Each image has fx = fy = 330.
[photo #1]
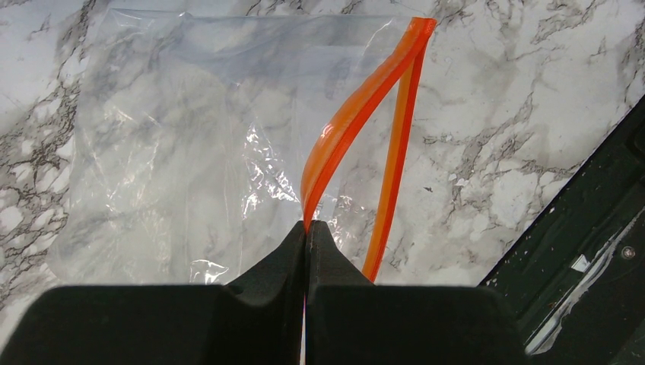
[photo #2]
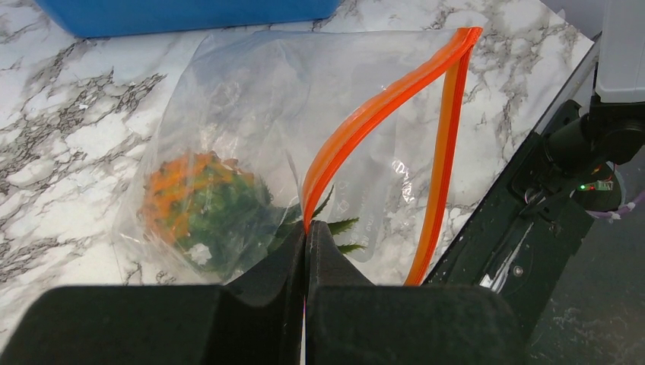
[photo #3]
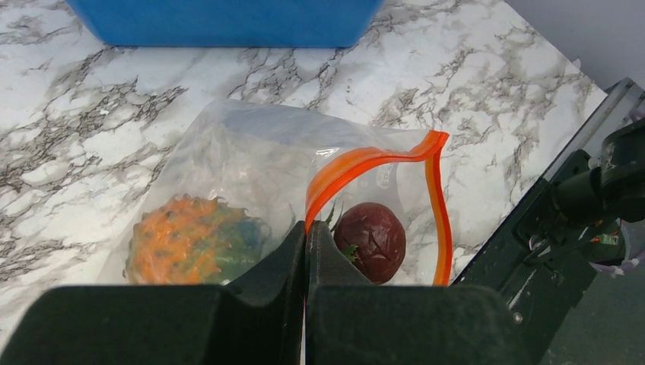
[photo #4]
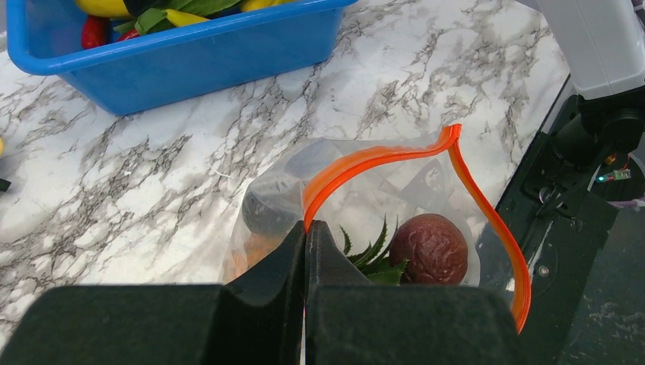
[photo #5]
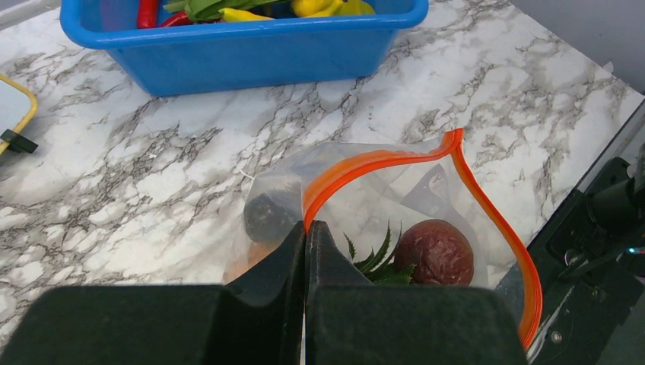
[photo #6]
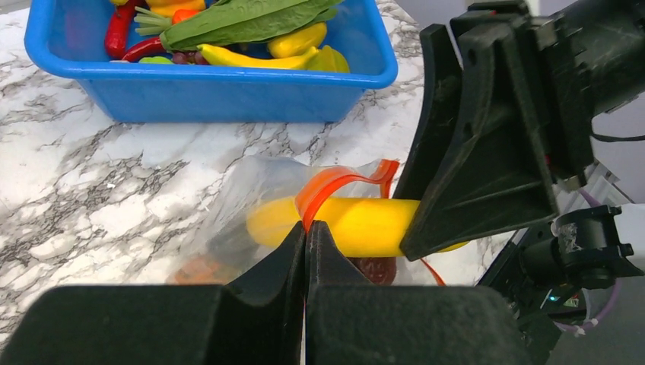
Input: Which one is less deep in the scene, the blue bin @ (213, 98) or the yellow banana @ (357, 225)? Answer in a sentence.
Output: Between the blue bin @ (213, 98) and the yellow banana @ (357, 225), the one more in the foreground is the yellow banana.
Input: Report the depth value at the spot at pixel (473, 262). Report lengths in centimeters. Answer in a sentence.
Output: The spot at pixel (473, 262) appears at a camera distance of 47.6 centimetres.
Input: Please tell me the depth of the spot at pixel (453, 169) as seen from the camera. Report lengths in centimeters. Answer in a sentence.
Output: Relative to the camera, the spot at pixel (453, 169) sits at a depth of 16.2 centimetres.
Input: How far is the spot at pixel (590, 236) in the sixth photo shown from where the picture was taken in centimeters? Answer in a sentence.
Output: The spot at pixel (590, 236) in the sixth photo shown has a depth from the camera of 38.0 centimetres.
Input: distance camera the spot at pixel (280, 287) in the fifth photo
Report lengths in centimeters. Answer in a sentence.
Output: The image puts the spot at pixel (280, 287) in the fifth photo at a depth of 7.6 centimetres.
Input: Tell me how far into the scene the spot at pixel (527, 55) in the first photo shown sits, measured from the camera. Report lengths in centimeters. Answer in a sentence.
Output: Along the camera's viewing axis, the spot at pixel (527, 55) in the first photo shown is 32.7 centimetres out.
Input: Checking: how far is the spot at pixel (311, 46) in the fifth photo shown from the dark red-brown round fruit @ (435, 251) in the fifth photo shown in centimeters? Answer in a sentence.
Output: Measured point to point, the spot at pixel (311, 46) in the fifth photo shown and the dark red-brown round fruit @ (435, 251) in the fifth photo shown are 28.5 centimetres apart.
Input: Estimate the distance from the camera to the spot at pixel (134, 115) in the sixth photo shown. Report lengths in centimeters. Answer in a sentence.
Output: Along the camera's viewing axis, the spot at pixel (134, 115) in the sixth photo shown is 40.4 centimetres out.
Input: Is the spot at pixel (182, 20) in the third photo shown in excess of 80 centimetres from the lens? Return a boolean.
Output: false
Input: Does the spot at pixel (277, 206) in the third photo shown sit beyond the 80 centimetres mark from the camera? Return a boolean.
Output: false
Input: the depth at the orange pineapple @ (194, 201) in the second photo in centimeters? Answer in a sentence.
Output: The distance between the lens and the orange pineapple @ (194, 201) in the second photo is 31.6 centimetres.
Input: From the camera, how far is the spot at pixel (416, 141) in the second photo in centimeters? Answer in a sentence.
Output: Looking through the camera, the spot at pixel (416, 141) in the second photo is about 41.6 centimetres away.
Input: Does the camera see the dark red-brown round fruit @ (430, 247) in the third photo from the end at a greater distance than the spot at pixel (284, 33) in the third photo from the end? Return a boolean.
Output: false
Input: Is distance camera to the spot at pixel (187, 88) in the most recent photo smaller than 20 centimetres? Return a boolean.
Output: false
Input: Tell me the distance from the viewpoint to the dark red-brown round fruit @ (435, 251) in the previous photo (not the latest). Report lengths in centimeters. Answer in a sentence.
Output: The distance between the lens and the dark red-brown round fruit @ (435, 251) in the previous photo (not the latest) is 22.4 centimetres.
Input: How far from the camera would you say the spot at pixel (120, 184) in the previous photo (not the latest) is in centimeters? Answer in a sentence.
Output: By my estimate, the spot at pixel (120, 184) in the previous photo (not the latest) is 39.0 centimetres from the camera.
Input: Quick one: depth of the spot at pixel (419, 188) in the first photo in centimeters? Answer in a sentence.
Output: Seen from the camera, the spot at pixel (419, 188) in the first photo lies at a depth of 31.1 centimetres.
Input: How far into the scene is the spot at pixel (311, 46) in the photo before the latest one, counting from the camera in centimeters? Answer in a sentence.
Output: From where the picture was taken, the spot at pixel (311, 46) in the photo before the latest one is about 39.2 centimetres away.
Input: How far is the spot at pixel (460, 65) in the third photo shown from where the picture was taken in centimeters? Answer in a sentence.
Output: From the lens, the spot at pixel (460, 65) in the third photo shown is about 50.5 centimetres away.
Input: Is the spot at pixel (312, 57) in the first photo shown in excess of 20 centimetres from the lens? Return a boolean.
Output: true
